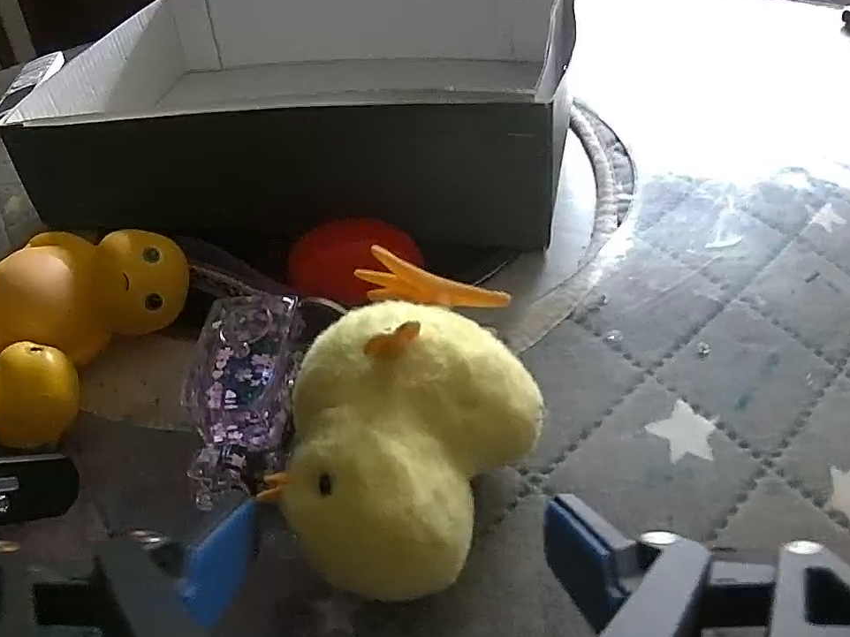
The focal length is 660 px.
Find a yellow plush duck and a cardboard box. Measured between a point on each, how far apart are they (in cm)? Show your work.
Yellow plush duck: pixel (409, 398), depth ≈ 15.6 cm
Cardboard box: pixel (404, 95), depth ≈ 23.0 cm
Offset across the image ≈ 10.5 cm
Depth offset = 23.0 - 15.6 = 7.4 cm
Total distance = √(offset across the image² + depth offset²) = √(10.5² + 7.4²) = 12.8 cm
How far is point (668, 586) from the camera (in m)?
0.076
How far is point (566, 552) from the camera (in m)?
0.108
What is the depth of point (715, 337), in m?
0.219
